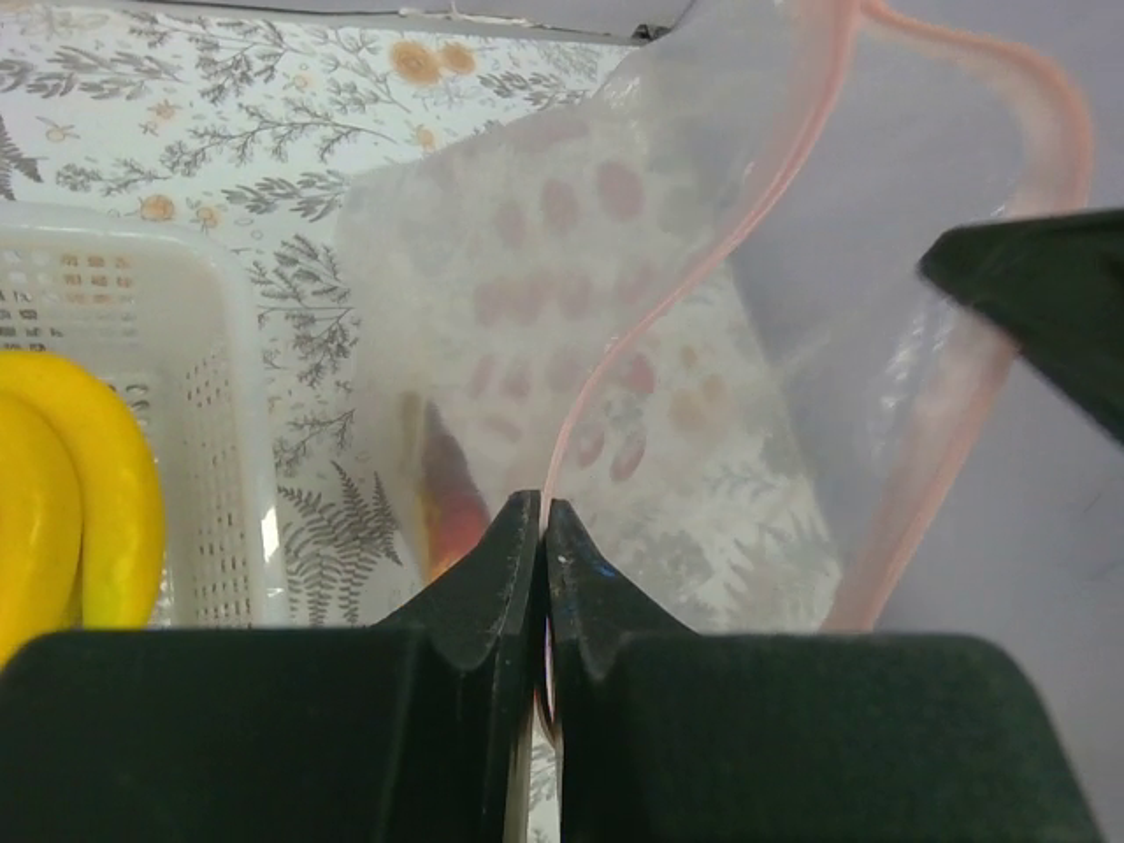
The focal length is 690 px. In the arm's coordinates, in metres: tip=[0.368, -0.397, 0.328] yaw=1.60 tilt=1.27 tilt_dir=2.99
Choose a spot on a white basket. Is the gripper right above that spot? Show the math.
White basket: pixel (143, 302)
Going straight down, the gripper lands at: (281, 612)
Error right in the picture ≈ -0.098 m
Error up in the picture ≈ 0.141 m
Picture right, in the arm's axes = (cos(yaw), sin(yaw)) = (cos(1.60), sin(1.60)) = (-0.029, 1.000)
Picture up, in the arm's axes = (-sin(yaw), cos(yaw)) = (-1.000, -0.029)
Move = error right × picture right + error up × picture up = -0.098 × (-0.029, 1.000) + 0.141 × (-1.000, -0.029) = (-0.138, -0.102) m
Goal = tip + move = (0.368, -0.397) + (-0.138, -0.102) = (0.230, -0.499) m
Length of the move = √((-0.138)² + (-0.102)²) = 0.172 m
Lined up (within 0.02 m)? 0.172 ≥ 0.02, so no
